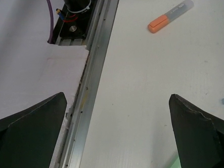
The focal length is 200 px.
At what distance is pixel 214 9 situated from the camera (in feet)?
1.343

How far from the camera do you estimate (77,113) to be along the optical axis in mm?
392

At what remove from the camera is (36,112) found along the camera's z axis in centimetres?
10.9

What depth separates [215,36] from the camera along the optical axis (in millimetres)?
378

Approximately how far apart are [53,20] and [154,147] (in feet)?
1.310

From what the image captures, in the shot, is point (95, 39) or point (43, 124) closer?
point (43, 124)

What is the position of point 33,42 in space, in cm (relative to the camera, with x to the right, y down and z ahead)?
(-20.1, -10.6, 51.6)

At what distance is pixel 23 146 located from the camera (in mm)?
95

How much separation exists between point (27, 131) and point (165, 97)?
283 millimetres

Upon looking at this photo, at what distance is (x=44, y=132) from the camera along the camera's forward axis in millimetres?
118

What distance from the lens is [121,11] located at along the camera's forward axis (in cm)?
48.4

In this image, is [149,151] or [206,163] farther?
[149,151]

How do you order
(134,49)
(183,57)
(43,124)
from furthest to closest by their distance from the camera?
(134,49), (183,57), (43,124)

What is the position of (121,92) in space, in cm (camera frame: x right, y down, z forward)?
(1.9, 1.6, 37.5)

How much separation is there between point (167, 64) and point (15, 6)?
0.515m

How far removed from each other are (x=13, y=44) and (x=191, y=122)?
21.27 inches

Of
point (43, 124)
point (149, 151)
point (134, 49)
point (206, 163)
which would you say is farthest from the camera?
point (134, 49)

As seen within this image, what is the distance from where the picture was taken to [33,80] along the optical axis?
450 millimetres

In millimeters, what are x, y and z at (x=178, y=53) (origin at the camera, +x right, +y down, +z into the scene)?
(133, -61, 383)

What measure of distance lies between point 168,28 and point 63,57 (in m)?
0.244

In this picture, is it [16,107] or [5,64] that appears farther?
[5,64]

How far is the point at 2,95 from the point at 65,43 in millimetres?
181

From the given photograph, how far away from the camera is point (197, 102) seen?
0.326m
